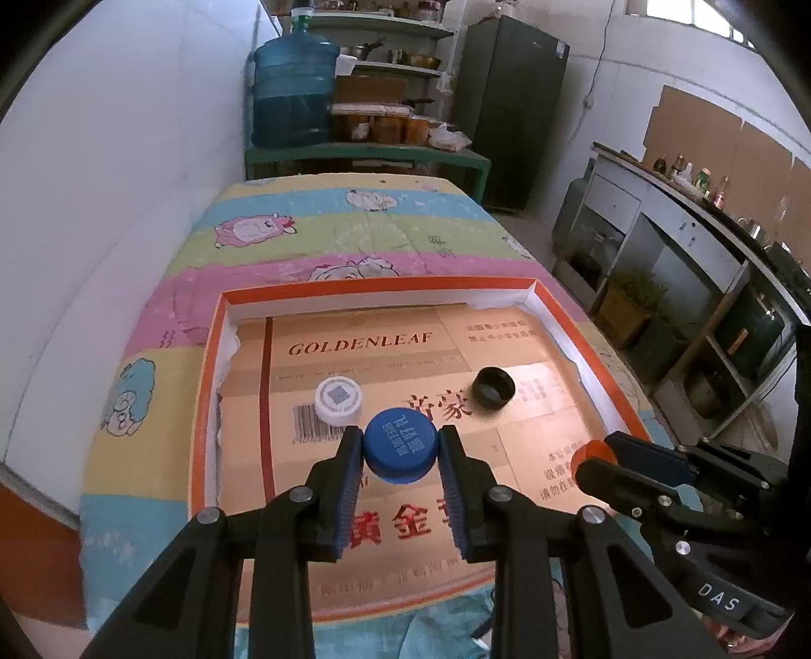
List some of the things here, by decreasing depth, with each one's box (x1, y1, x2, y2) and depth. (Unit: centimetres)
1. white plastic bag: [428, 123, 471, 152], 86.6 cm
2. brown food jar: [404, 117, 430, 147], 85.1 cm
3. brown food jar: [371, 116, 403, 144], 82.8 cm
4. brown food jar: [344, 115, 370, 142], 79.4 cm
5. green wooden bench: [245, 142, 491, 203], 71.5 cm
6. black bottle cap: [472, 367, 516, 410], 22.0 cm
7. white bottle cap: [315, 376, 362, 427], 18.2 cm
8. brown cardboard sheet: [219, 305, 605, 620], 14.3 cm

